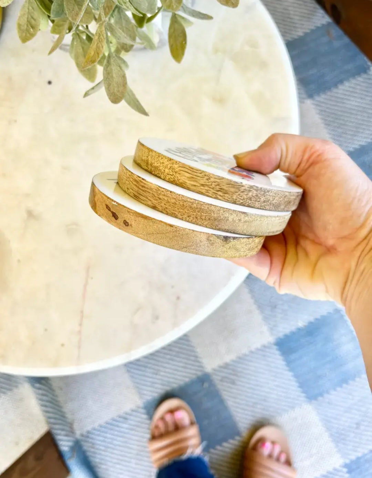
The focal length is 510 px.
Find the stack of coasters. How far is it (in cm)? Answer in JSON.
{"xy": [193, 199], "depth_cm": 32.9}
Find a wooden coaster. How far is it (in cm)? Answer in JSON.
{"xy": [163, 224], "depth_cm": 33.4}
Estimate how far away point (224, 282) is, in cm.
48.8
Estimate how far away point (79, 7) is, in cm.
32.9
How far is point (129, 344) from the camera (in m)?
0.481
